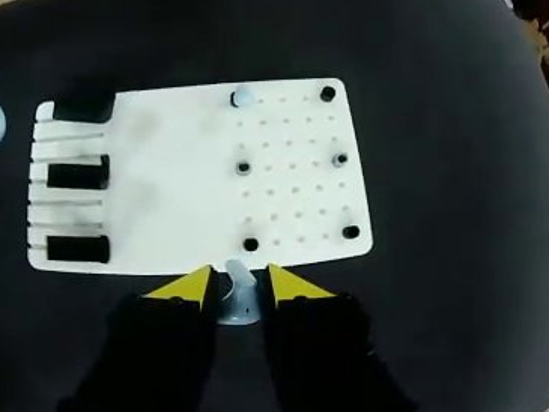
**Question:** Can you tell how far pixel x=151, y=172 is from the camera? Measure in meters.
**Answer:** Close to 0.244 meters.

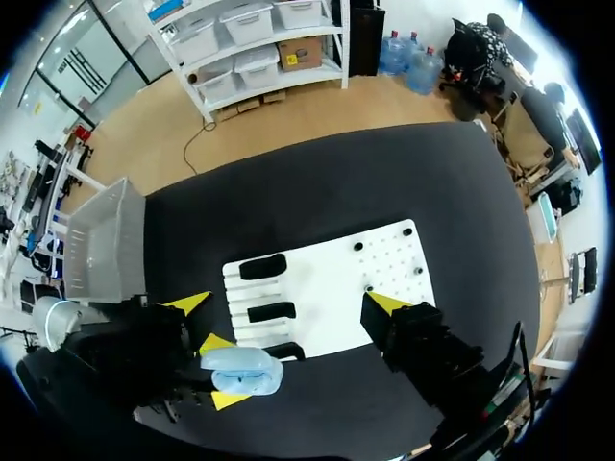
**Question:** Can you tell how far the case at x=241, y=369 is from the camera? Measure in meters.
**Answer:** Close to 0.095 meters.

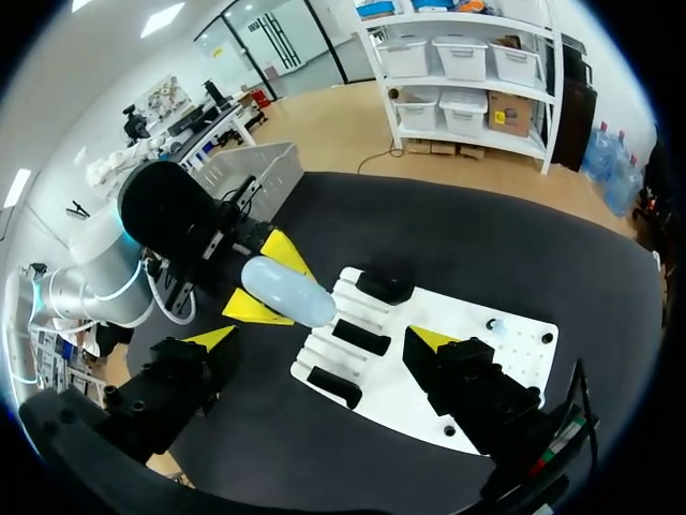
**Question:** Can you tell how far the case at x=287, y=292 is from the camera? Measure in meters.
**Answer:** Close to 0.105 meters.

